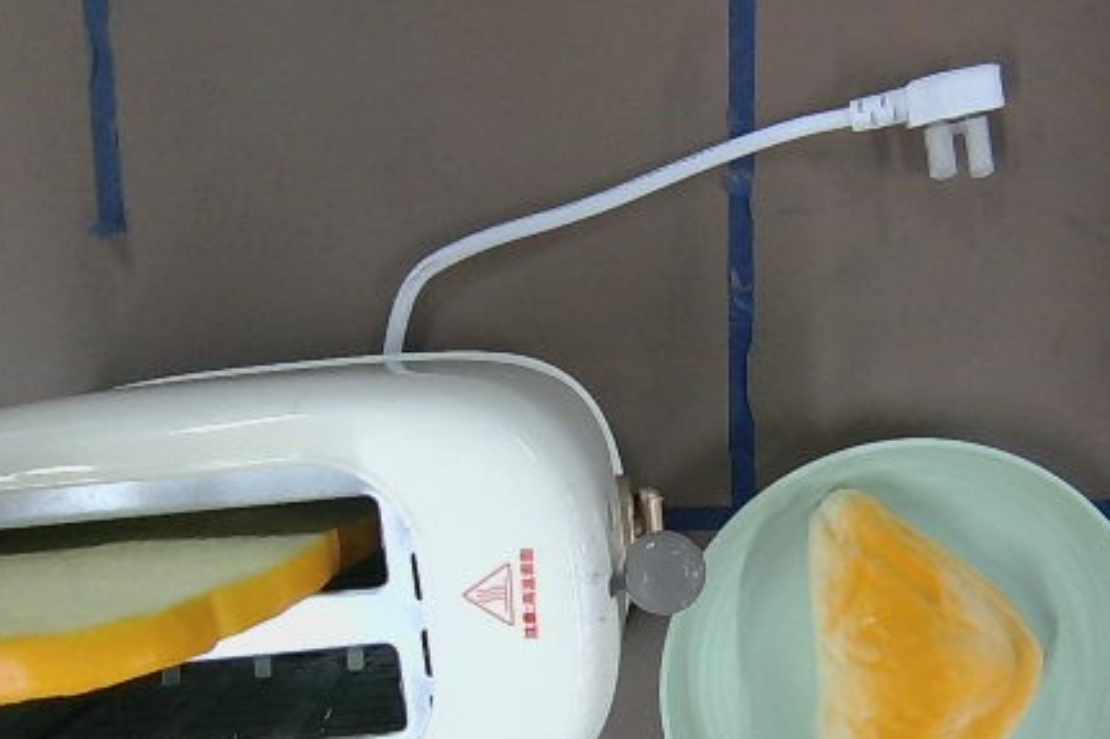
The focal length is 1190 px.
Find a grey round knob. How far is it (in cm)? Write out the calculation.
Pixel: (663, 575)
Endpoints: (664, 531), (664, 614)
Size in pixels = 614 - 531 = 83 px
Real size: about 2.4 cm
Depth = focal length * real size / size in pixels = 1190 * 2.4 / 83 = 34.4 cm
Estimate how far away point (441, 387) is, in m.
0.322
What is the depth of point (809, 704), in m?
0.488
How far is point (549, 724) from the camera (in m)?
0.332
